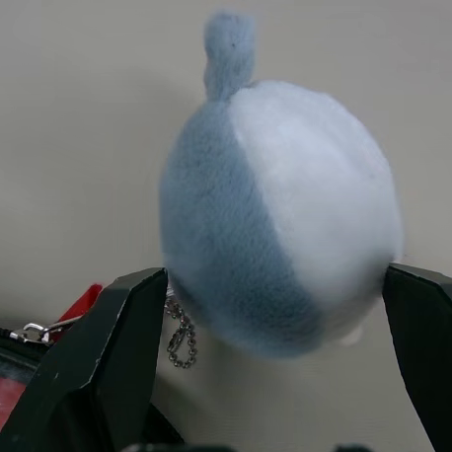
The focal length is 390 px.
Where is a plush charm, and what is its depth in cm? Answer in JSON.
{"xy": [282, 218], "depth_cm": 8.2}
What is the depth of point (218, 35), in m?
0.089
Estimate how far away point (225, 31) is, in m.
0.088
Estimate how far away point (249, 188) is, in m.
0.083
